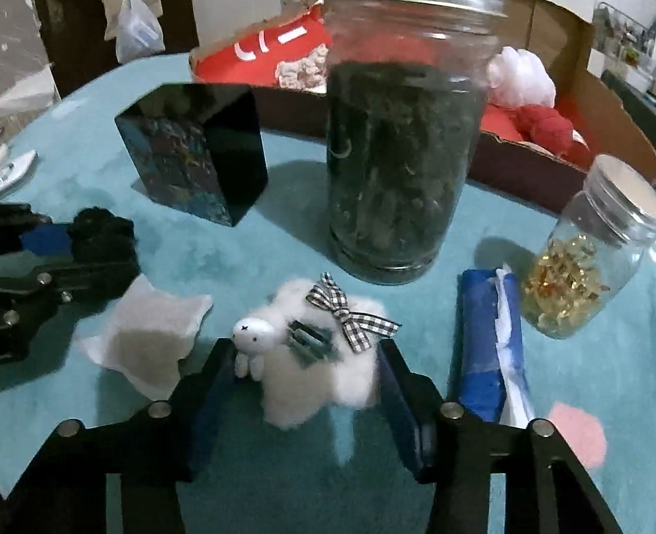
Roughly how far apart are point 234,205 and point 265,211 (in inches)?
0.76

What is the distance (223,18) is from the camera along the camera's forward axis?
1.15 meters

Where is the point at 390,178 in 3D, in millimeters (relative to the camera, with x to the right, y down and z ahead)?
(21, -29, 101)

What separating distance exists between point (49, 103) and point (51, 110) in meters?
0.66

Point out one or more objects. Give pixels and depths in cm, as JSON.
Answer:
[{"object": "large jar", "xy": [402, 139], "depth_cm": 9.0}, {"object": "white fluffy clip", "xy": [323, 364], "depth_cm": 10.7}]

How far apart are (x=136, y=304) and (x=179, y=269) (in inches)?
1.31

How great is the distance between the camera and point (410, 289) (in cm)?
14.3

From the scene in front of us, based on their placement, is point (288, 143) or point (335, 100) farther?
point (288, 143)

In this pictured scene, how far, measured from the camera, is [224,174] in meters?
0.14

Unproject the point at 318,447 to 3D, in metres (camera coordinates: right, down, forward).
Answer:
(-0.002, 0.063, 0.100)

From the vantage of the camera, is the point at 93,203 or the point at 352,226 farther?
the point at 93,203

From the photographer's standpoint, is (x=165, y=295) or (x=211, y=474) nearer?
(x=211, y=474)

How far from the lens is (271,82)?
0.871ft

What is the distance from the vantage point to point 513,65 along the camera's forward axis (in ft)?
0.78

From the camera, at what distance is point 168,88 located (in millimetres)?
142

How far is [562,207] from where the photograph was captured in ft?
0.56

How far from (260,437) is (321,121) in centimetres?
19.0

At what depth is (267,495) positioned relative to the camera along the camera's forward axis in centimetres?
8.8
